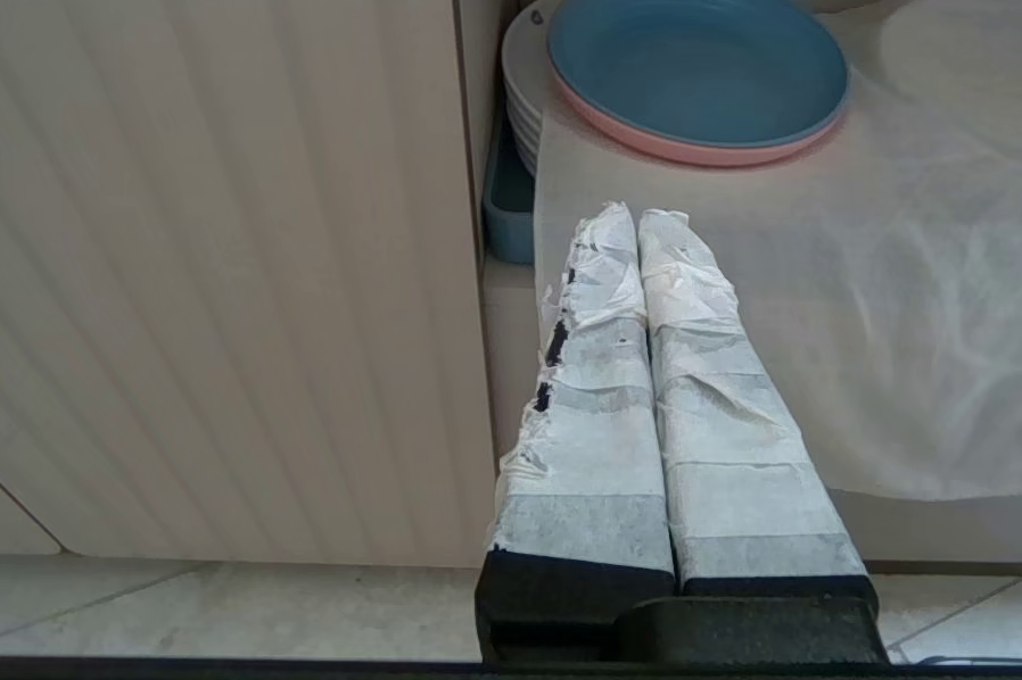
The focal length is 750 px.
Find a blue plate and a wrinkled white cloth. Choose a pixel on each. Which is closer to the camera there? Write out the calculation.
Blue plate: at (686, 50), depth ≈ 50.4 cm
Wrinkled white cloth: at (1014, 263), depth ≈ 43.2 cm
Comparison: 43.2 < 50.4
Answer: wrinkled white cloth
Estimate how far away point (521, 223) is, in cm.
42.4
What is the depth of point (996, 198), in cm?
43.3
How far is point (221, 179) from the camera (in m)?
0.36
